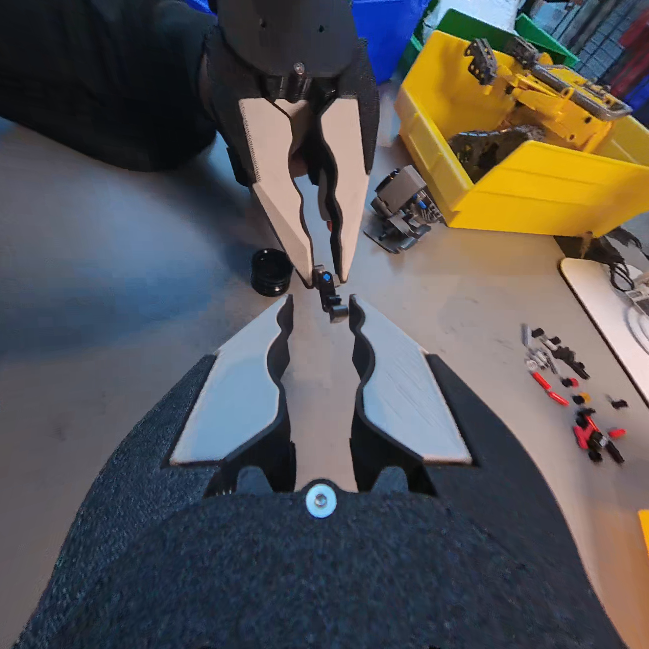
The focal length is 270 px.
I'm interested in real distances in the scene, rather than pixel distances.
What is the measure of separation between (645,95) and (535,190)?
5089mm

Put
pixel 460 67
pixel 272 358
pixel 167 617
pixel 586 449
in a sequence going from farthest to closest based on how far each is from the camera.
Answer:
pixel 460 67 > pixel 586 449 > pixel 272 358 > pixel 167 617

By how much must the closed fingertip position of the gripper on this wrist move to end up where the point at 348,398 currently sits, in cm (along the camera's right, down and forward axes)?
(1.6, 6.5, 3.3)

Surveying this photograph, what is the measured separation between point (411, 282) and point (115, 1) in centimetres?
29.7

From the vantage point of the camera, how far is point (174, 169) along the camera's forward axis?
245 mm

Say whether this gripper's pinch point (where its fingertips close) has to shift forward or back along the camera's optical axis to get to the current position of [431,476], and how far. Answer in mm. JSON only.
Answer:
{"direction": "back", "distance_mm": 93}

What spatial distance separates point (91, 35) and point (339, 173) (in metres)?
0.214

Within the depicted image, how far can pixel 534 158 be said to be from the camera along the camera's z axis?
23.5cm

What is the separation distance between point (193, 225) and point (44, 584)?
0.713 ft

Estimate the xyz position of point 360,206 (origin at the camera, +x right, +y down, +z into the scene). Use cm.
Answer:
(2.2, -7.2, 16.6)

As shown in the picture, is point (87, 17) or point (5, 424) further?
point (87, 17)

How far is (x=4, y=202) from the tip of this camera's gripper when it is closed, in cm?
23.4

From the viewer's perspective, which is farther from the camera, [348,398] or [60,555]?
[348,398]

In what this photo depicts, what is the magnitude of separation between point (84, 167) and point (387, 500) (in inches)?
12.22

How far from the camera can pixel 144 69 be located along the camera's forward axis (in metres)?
0.207

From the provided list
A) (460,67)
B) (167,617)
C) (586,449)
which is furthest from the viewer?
(460,67)

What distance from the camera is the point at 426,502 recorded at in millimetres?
51

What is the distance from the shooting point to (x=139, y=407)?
0.152 meters

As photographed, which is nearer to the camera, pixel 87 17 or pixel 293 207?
pixel 293 207

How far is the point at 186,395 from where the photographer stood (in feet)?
0.256

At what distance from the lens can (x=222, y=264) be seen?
0.211m

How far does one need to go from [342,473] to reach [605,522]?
19.4 centimetres

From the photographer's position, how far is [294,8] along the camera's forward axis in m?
0.139

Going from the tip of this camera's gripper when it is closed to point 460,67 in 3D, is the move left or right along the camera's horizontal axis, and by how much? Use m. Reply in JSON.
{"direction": "right", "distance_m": 0.168}

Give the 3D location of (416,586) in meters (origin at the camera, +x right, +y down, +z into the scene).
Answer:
(0.014, 0.040, 0.042)

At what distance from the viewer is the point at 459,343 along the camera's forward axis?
9.24 inches

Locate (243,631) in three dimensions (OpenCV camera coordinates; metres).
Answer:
(-0.011, 0.042, 0.038)
